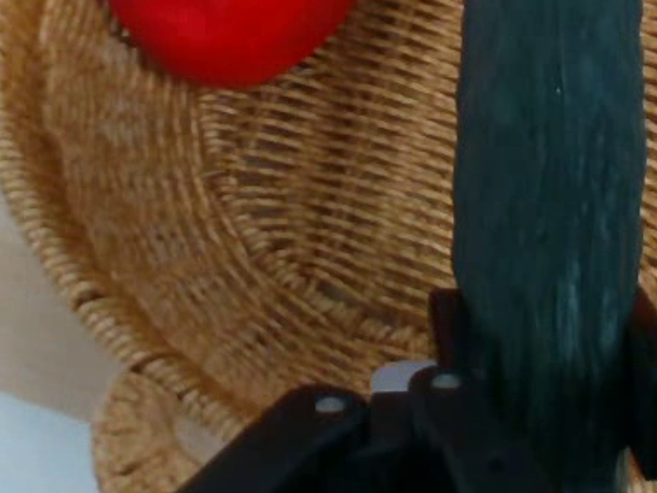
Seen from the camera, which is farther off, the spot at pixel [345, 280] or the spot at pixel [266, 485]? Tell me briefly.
the spot at pixel [345, 280]
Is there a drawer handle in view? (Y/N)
N
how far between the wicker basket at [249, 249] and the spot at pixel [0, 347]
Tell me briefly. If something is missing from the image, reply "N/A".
Around 81 mm, point to point.
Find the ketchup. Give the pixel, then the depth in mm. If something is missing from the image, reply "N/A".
N/A
